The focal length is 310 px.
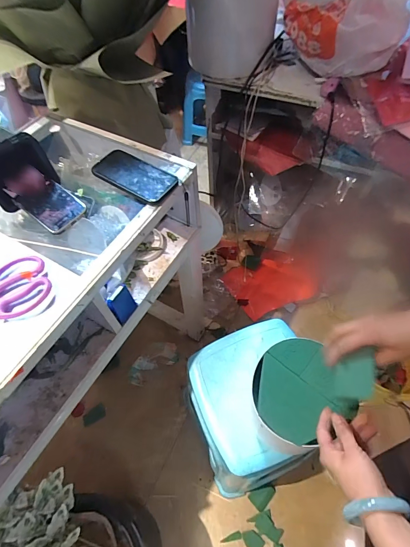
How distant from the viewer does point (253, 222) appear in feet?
3.615

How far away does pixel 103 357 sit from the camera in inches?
22.93

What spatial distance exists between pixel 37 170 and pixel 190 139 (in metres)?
1.410

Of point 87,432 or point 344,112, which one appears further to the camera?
point 87,432

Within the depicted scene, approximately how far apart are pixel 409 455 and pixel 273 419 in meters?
0.311

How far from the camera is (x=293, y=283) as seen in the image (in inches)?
49.89

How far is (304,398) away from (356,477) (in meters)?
0.140

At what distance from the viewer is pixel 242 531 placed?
895 millimetres

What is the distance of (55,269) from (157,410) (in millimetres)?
772

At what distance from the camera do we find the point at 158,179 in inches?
22.01

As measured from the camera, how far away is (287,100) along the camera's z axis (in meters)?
0.784

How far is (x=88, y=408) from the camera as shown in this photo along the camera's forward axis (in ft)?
3.470

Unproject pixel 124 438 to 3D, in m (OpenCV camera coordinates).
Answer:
(-0.266, 0.540, 1.034)

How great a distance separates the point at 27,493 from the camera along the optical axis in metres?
0.626

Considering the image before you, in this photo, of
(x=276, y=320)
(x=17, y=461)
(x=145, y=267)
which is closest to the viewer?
(x=17, y=461)

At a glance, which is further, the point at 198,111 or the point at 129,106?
the point at 198,111

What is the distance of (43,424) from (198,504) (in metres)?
0.643

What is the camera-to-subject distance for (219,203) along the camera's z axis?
46.49 inches

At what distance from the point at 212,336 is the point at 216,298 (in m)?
0.163

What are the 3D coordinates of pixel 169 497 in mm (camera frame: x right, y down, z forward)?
(-105, 667, 943)

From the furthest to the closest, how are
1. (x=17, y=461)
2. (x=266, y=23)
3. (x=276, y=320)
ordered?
(x=266, y=23) → (x=276, y=320) → (x=17, y=461)

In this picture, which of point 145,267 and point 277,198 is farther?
point 277,198

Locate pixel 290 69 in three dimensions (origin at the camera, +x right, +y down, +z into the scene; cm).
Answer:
(22.7, -54.1, 82.3)
